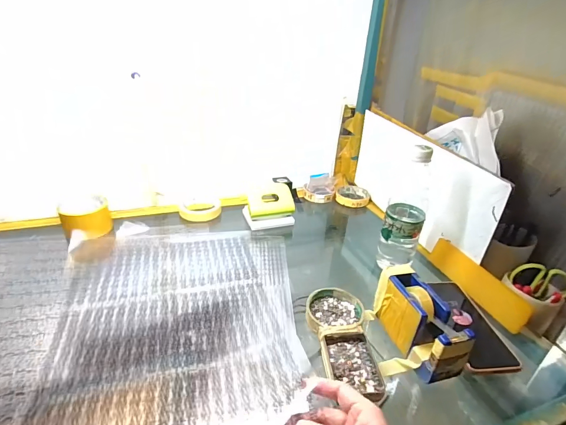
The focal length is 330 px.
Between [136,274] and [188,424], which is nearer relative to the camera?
[188,424]

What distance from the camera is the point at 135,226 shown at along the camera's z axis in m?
0.661

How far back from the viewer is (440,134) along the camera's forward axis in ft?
2.239

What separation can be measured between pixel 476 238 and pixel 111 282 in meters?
0.613

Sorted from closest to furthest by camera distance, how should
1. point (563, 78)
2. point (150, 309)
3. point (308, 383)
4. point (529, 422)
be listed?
point (308, 383) → point (529, 422) → point (150, 309) → point (563, 78)

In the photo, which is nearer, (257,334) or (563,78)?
(257,334)

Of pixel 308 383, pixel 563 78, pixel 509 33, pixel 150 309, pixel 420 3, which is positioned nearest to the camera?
pixel 308 383

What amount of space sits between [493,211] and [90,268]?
0.668 meters

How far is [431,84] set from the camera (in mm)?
854

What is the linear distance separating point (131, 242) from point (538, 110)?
2.534ft

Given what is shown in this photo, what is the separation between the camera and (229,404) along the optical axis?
1.195 feet

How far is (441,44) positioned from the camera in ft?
2.576

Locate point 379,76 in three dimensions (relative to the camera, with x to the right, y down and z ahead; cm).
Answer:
(25.9, -36.3, 89.2)

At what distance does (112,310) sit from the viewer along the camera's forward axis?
1.614 ft

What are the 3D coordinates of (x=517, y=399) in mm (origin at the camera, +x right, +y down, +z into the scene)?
(397, 315, 563)

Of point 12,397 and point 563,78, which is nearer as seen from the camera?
point 12,397

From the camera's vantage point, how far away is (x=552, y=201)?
57.0 cm

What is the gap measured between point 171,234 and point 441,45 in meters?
0.750

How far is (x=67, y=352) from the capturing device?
429 millimetres

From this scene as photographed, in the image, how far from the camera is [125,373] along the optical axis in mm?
405

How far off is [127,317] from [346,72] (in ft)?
2.376

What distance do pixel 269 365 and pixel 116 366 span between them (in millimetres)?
192

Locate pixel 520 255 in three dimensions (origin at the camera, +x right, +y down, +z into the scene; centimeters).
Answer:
(41.6, 7.5, 58.6)
